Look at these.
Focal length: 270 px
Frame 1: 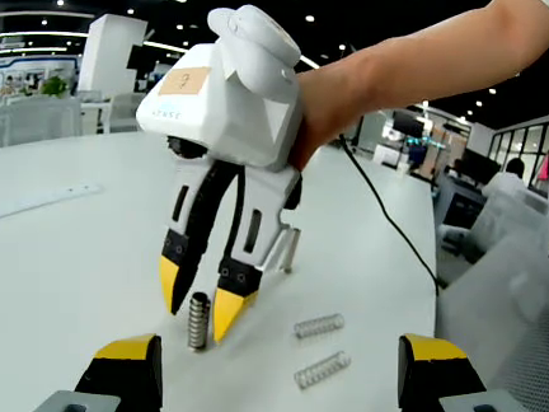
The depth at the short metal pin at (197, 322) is 0.180 m.
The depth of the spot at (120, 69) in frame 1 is 4.489 m.
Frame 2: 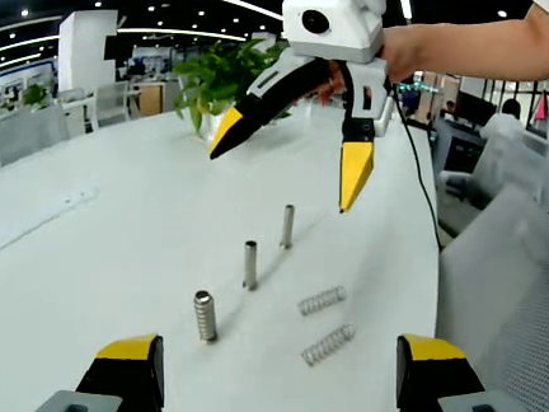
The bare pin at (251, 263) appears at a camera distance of 0.259 m.
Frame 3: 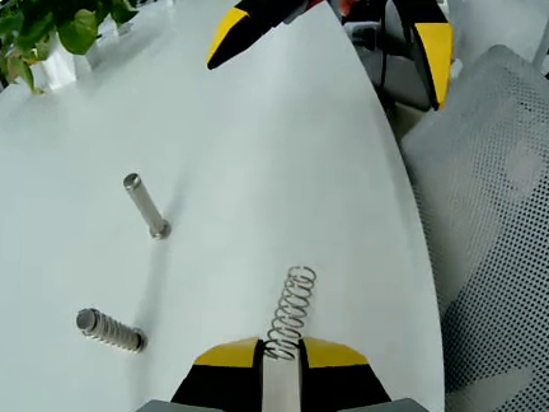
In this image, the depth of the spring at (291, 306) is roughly 0.163 m.
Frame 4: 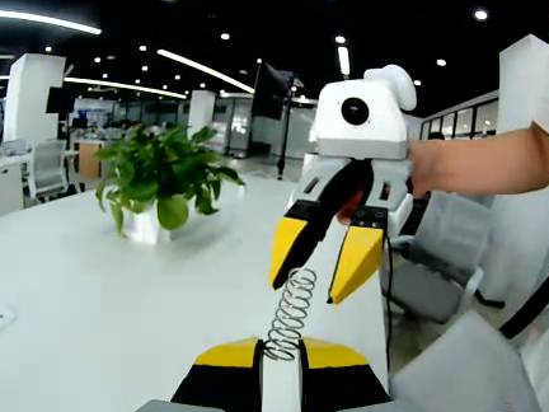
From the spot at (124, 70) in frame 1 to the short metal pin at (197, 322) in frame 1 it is 6.174 m.
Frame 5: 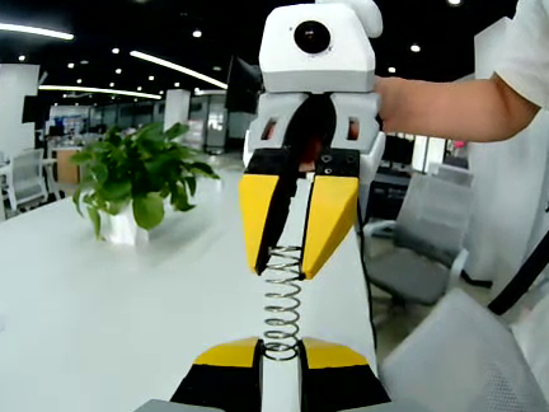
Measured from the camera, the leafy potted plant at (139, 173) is 0.523 m away.
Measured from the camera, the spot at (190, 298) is 0.440 m away.
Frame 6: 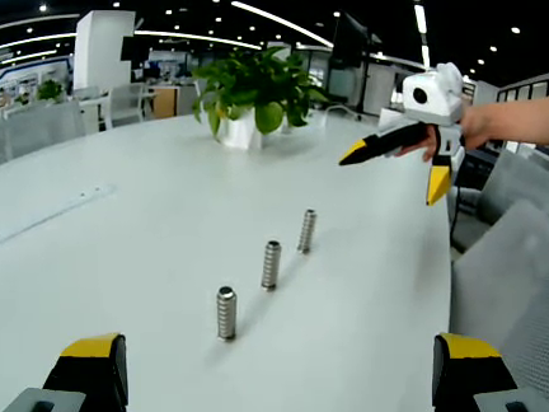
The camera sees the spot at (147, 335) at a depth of 0.204 m.
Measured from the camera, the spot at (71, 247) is 0.288 m away.
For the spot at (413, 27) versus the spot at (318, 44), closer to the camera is the spot at (413, 27).
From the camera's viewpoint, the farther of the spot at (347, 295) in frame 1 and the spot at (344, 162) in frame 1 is the spot at (344, 162) in frame 1.
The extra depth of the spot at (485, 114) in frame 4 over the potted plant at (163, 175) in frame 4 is 2.528 m.
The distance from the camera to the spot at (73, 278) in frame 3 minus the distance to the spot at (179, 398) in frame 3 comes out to 0.107 m.
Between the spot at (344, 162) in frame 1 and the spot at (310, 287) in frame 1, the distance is 1.156 m.
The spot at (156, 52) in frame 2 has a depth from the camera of 5.340 m.
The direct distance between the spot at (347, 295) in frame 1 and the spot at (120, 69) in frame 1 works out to 6.154 m.
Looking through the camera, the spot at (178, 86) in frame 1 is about 0.105 m away.
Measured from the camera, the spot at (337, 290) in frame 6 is 0.289 m away.
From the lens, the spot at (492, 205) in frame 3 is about 0.160 m away.
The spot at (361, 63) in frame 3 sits 0.392 m from the camera.
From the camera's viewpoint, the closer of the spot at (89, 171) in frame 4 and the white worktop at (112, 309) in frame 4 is the white worktop at (112, 309) in frame 4.
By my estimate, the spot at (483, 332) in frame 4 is 0.213 m from the camera.
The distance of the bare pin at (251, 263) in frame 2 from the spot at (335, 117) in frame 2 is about 1.270 m.
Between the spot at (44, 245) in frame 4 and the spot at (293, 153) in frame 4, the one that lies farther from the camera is the spot at (293, 153) in frame 4.
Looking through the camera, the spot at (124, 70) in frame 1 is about 4.565 m away.
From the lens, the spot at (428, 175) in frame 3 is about 0.225 m away.
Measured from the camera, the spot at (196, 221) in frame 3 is 0.201 m away.
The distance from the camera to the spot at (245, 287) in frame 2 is 0.278 m.
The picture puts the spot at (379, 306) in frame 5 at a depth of 1.466 m.
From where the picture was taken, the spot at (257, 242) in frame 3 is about 0.191 m away.
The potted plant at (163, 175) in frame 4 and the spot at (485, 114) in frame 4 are 4.567 m apart.
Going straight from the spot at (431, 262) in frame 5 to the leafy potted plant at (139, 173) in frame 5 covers 1.565 m.
